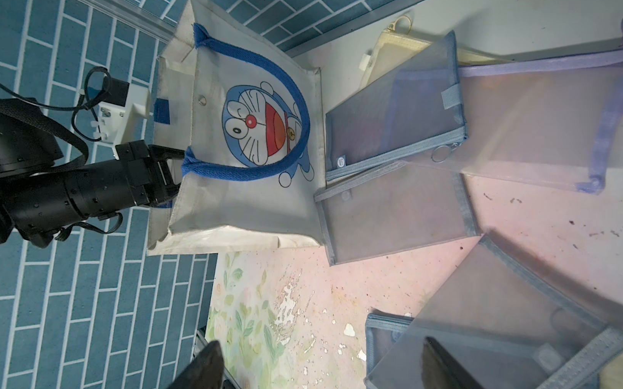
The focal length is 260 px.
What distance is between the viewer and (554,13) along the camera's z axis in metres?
0.26

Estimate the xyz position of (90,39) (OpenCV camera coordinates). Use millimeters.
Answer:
(-442, -289, 530)

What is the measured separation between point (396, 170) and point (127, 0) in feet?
2.06

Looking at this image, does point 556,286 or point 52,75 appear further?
point 52,75

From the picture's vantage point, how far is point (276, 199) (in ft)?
1.27

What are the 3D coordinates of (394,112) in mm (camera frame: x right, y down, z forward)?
(111, -102, 348)

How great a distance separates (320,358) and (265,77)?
0.42 metres

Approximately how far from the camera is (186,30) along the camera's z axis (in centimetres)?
36.5

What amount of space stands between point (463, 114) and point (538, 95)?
0.218 feet

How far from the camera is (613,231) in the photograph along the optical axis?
8.34 inches

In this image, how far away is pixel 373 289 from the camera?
36.3cm

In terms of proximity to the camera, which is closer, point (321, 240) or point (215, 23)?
point (215, 23)

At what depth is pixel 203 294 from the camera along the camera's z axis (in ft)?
2.48

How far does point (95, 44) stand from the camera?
1.756 ft

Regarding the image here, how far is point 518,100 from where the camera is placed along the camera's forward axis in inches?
10.59

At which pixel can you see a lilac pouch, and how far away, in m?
[540,124], 0.254 m

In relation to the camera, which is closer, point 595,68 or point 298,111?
point 595,68

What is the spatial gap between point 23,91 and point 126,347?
1.825ft
